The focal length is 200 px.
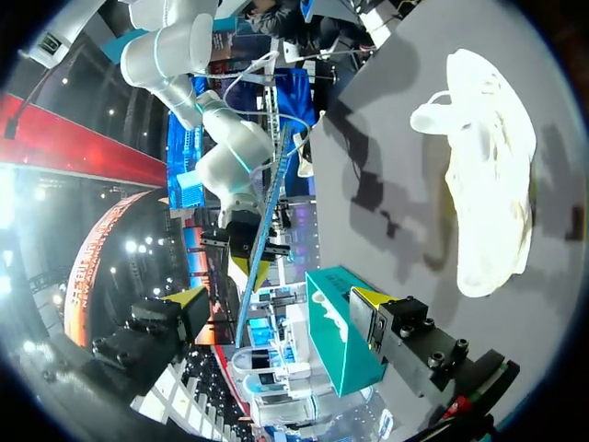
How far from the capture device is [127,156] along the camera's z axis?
317.2cm

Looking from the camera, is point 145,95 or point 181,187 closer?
point 181,187

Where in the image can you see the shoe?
(489, 175)

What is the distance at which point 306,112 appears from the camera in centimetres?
225.7

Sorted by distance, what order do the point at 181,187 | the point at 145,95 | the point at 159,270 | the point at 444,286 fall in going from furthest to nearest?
the point at 159,270, the point at 145,95, the point at 181,187, the point at 444,286

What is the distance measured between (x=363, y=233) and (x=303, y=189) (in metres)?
1.798

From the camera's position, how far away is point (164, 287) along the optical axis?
5.133 meters

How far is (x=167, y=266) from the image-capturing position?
545.6cm

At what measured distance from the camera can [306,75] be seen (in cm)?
213.4

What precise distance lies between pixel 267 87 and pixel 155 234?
518.1 cm

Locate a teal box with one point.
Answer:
[336, 331]

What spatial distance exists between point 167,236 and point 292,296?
15.105 ft

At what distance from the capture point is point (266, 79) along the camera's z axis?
204.4 centimetres

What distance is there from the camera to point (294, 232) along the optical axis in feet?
17.390

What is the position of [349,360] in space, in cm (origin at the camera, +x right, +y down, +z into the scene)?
(14.2, 32.7, 35.3)

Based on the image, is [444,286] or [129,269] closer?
[444,286]

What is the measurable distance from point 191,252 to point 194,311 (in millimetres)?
6517

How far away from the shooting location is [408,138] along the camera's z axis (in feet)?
0.981

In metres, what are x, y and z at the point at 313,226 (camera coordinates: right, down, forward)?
(0.569, 0.127, 4.460)
